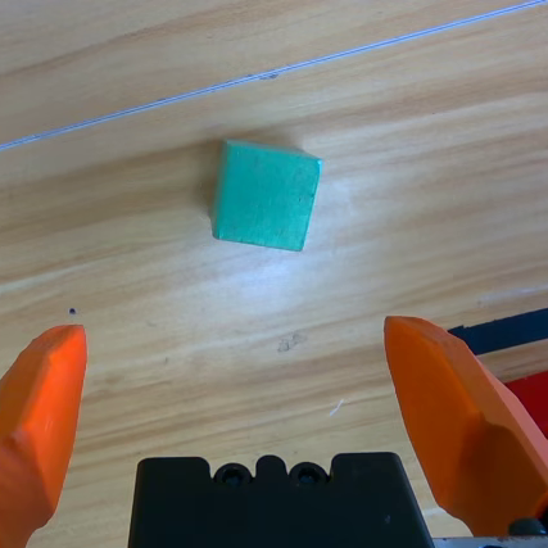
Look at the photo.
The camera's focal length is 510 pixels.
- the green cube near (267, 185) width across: 4.1 centimeters.
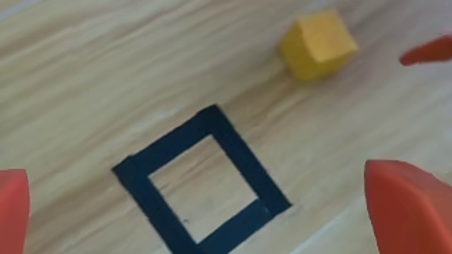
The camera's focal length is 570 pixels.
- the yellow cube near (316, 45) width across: 5.5 centimeters.
